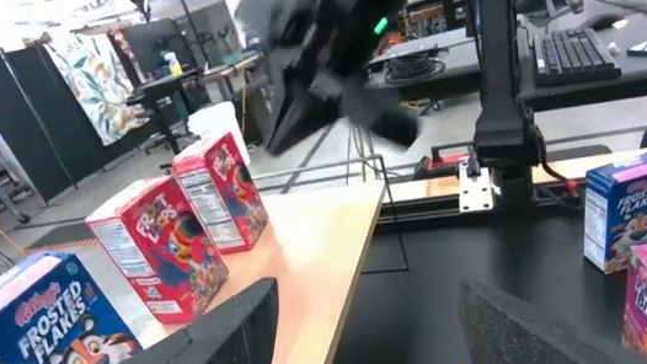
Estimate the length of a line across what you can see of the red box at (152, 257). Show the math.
Physical size: about 7.9 cm
Endpoints: (125, 277), (199, 224)
Size in pixels = sqrt((199 - 125)^2 + (277 - 224)^2) = 91 px
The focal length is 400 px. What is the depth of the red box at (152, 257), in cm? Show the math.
Depth = focal length * physical size / size in pixels = 400 * 7.9 / 91 = 34.7 cm
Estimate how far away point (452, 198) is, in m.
0.675
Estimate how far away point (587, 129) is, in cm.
263.6
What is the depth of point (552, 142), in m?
2.619
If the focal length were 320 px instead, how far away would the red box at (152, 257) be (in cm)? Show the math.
Depth = focal length * physical size / size in pixels = 320 * 7.9 / 91 = 27.8 cm
